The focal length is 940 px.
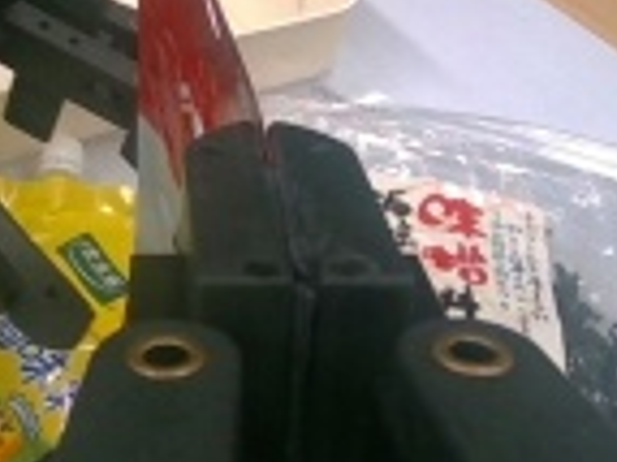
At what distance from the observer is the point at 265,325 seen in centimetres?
7.9

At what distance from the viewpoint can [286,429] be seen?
0.082 metres

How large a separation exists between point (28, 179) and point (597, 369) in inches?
9.65

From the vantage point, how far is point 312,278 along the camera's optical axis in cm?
8.1

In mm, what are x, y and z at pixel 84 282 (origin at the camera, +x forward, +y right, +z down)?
(371, -90, 21)

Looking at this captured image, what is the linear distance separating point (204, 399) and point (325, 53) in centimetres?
43.5

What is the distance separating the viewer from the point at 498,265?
40.4 centimetres

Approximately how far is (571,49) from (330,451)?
0.512 m

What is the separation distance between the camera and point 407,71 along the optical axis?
521 millimetres

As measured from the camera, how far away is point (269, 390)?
80 millimetres

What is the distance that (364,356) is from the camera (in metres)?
0.082

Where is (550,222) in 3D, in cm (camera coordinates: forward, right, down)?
(43.0, 10.4, -0.5)

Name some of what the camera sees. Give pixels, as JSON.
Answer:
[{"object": "packet", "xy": [174, 36]}]

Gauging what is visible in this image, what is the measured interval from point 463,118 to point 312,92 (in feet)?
0.257

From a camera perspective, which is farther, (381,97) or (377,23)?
(377,23)

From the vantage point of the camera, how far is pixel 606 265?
16.54 inches
